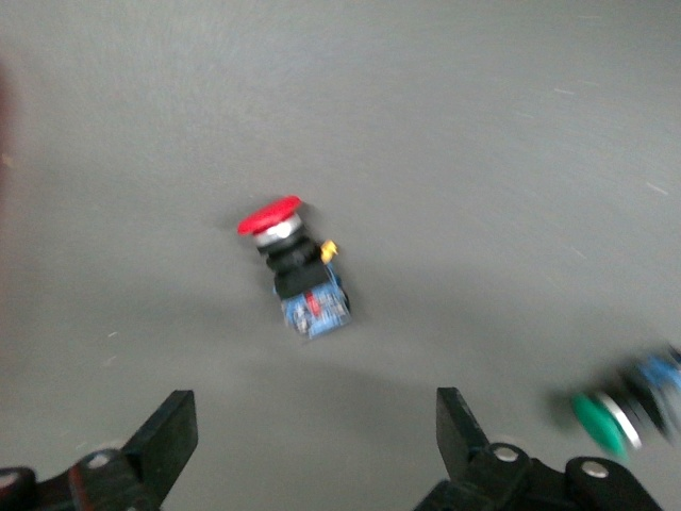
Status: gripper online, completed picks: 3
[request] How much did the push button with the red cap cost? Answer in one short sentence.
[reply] I can't tell its cost from the photo.
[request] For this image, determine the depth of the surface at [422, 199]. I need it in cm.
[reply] Approximately 25.1 centimetres
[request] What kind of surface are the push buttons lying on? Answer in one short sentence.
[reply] They are lying on a plain grey surface.
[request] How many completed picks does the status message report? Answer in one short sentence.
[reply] The status message reports 3 completed picks.
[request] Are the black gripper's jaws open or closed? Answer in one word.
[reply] Open
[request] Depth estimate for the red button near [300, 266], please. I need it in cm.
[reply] Approximately 23.0 centimetres
